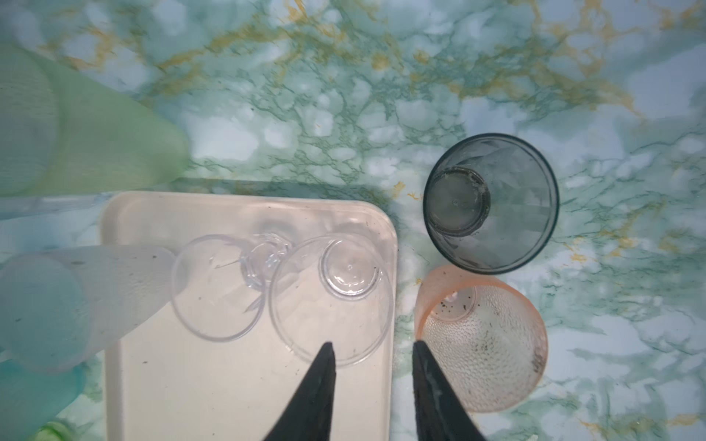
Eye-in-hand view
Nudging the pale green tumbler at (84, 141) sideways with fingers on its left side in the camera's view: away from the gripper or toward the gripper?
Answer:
toward the gripper
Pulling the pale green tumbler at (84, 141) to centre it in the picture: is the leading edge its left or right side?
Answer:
right
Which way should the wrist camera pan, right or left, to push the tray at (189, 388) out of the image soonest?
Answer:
right
